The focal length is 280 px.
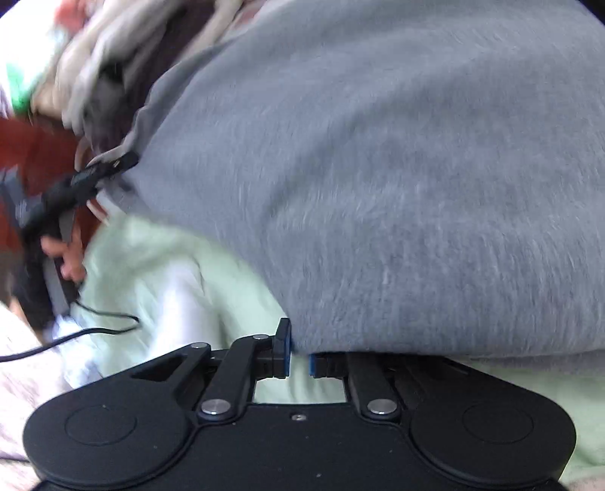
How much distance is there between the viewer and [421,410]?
2.09 inches

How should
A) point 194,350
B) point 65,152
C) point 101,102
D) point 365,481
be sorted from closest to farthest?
point 365,481
point 194,350
point 101,102
point 65,152

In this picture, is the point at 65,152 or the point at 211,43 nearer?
the point at 211,43

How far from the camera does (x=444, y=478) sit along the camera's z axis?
34mm

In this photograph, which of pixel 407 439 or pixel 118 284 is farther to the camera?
pixel 118 284

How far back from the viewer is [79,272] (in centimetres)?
27.2

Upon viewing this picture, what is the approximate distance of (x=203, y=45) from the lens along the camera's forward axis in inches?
15.94

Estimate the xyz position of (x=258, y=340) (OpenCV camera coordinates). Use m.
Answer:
(-0.013, 0.027, 0.094)

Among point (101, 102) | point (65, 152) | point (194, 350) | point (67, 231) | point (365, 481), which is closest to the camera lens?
point (365, 481)

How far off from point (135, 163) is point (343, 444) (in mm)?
374

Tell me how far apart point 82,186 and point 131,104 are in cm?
19.5

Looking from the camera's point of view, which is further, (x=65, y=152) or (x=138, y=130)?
(x=65, y=152)

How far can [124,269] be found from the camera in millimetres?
382

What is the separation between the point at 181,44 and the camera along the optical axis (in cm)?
37.2

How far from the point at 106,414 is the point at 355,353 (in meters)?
0.073

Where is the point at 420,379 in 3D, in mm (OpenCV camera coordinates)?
(32, 31, 64)

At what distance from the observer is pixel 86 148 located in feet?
1.797

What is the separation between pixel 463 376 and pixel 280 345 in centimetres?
6.1

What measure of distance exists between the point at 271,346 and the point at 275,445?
50 millimetres

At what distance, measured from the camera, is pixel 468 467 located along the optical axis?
3.4 centimetres

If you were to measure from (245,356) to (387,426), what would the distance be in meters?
0.046

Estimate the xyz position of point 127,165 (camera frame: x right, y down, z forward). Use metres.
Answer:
(-0.213, -0.122, 0.296)

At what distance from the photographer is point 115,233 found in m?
0.424
